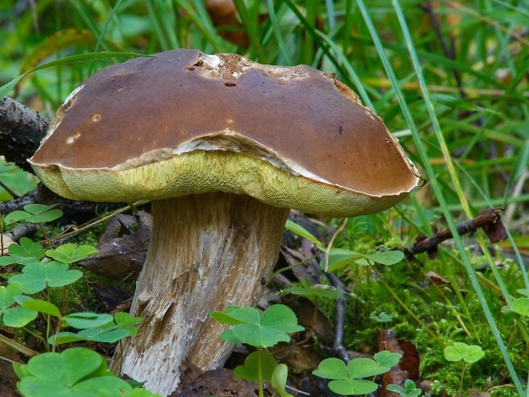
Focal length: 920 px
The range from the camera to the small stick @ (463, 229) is 39.1 centimeters.
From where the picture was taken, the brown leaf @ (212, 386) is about 31.6 centimeters away.
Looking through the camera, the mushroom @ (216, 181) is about 29.3 centimeters away.
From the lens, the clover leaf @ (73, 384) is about 25.9 centimeters away.
